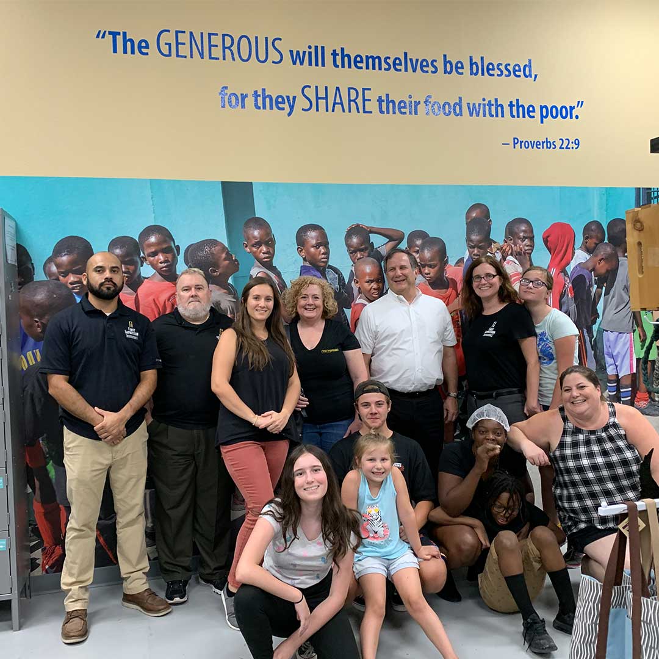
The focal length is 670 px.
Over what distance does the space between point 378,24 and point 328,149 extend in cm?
90

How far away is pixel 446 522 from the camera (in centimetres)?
337

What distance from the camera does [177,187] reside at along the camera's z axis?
12.6ft

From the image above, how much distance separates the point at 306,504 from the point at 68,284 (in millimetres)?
1886

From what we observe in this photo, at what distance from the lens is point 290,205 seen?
13.2ft

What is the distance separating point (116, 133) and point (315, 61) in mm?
1299

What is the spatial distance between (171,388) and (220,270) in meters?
0.78

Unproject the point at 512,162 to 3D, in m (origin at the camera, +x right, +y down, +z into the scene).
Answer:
(1.24, -1.13, 4.53)

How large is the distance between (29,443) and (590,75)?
4.31 meters

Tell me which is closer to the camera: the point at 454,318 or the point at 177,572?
the point at 177,572

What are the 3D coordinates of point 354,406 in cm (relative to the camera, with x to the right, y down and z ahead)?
(14, 43, 370)

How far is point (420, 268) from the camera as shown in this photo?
14.0 feet

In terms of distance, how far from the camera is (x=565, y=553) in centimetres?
389

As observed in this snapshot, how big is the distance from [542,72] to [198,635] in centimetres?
407

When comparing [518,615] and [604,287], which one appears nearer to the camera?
[518,615]

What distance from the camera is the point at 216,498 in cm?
366

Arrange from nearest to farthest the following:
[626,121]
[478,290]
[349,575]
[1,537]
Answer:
[349,575], [1,537], [478,290], [626,121]

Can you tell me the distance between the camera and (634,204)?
4.62 meters

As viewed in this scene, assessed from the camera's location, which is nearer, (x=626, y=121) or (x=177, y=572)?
(x=177, y=572)

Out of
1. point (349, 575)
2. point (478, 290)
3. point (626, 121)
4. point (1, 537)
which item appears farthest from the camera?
point (626, 121)

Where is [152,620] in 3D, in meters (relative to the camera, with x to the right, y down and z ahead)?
(-0.87, 1.43, 3.30)

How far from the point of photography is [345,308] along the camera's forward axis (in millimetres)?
4117

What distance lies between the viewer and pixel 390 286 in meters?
3.95
